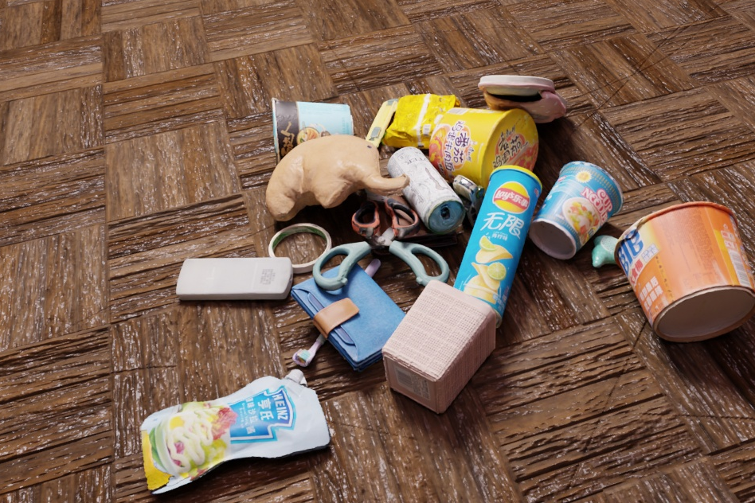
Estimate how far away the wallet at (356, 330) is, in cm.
88.6
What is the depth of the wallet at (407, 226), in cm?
102.7
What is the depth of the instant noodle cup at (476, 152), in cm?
105.6
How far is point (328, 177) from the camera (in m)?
0.981
